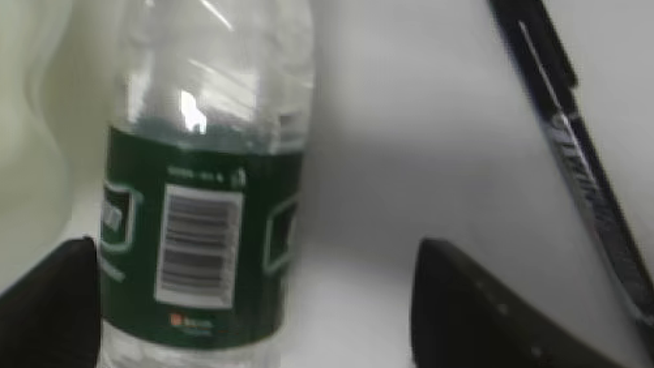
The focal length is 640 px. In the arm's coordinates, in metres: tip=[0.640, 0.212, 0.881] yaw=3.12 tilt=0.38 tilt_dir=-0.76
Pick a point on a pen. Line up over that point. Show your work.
Pen: at (542, 61)
Where the gripper would land: (334, 184)
Offset right in the image ≈ 0.062 m
Offset up in the image ≈ 0.042 m
Image right, in the arm's axes = (cos(yaw), sin(yaw)) = (cos(3.12), sin(3.12)) = (-1.000, 0.022)
Image up, in the arm's axes = (-sin(yaw), cos(yaw)) = (-0.022, -1.000)
Move = offset right · image right + offset up · image up = 0.062 · (-1.000, 0.022) + 0.042 · (-0.022, -1.000) = (-0.063, -0.041) m
Goal = tip + move = (0.640, 0.212) + (-0.063, -0.041) = (0.577, 0.171) m
Distance to move = √((-0.063)² + (-0.041)²) = 0.075 m
Lined up before moving (within 0.02 m)? 0.075 ≥ 0.02, so no
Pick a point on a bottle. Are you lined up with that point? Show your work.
Bottle: at (214, 85)
Where the gripper would land: (334, 184)
Offset right in the image ≈ -0.028 m
Offset up in the image ≈ 0.035 m
Image right, in the arm's axes = (cos(yaw), sin(yaw)) = (cos(3.12), sin(3.12)) = (-1.000, 0.022)
Image up, in the arm's axes = (-sin(yaw), cos(yaw)) = (-0.022, -1.000)
Move = offset right · image right + offset up · image up = -0.028 · (-1.000, 0.022) + 0.035 · (-0.022, -1.000) = (0.027, -0.036) m
Goal = tip + move = (0.640, 0.212) + (0.027, -0.036) = (0.667, 0.176) m
Distance to move = √(0.027² + (-0.036)²) = 0.045 m
Lined up (within 0.02 m)? 0.045 ≥ 0.02, so no
